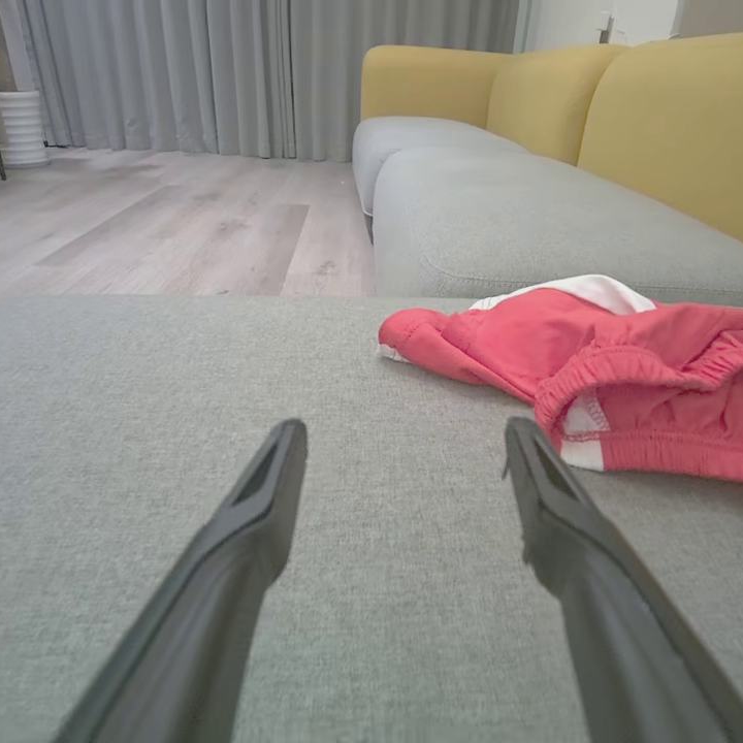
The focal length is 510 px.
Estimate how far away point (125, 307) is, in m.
0.379
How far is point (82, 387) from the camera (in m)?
0.272
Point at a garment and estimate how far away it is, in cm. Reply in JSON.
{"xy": [703, 390], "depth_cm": 21.2}
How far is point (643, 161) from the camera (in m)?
1.195
